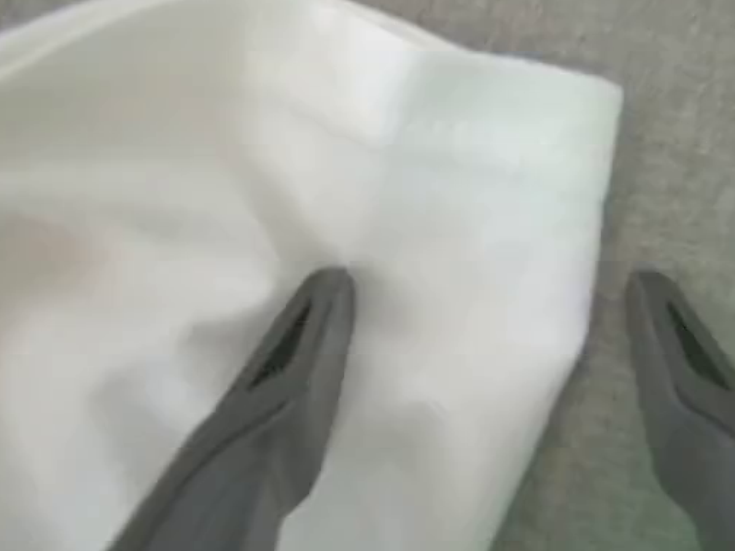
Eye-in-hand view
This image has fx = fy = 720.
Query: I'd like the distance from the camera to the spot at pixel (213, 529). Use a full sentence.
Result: In this image, the depth of the spot at pixel (213, 529) is roughly 0.073 m.
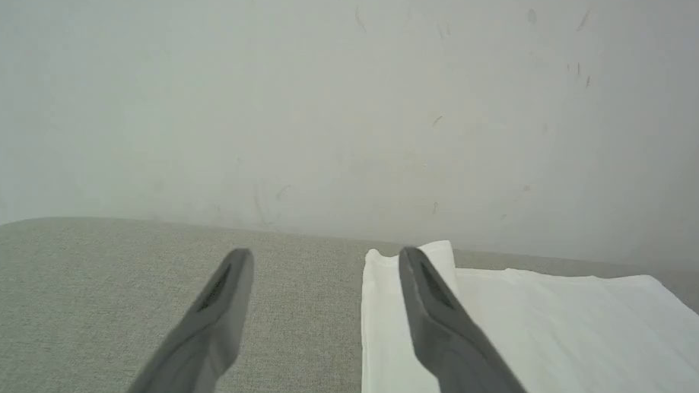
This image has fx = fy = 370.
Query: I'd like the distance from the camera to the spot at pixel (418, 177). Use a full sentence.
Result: In this image, the depth of the spot at pixel (418, 177) is roughly 0.540 m.
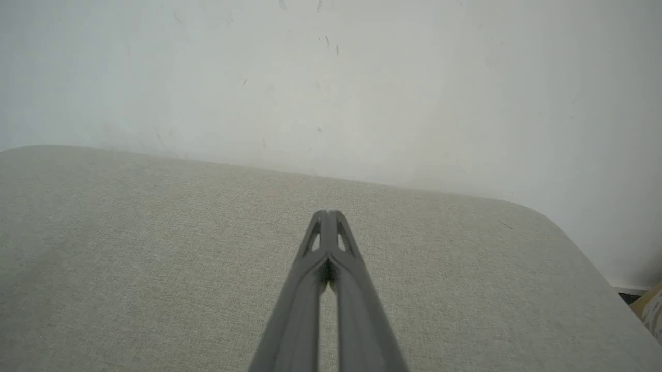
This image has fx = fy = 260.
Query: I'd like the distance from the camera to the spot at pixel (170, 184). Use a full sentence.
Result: In this image, the depth of the spot at pixel (170, 184) is roughly 0.381 m.
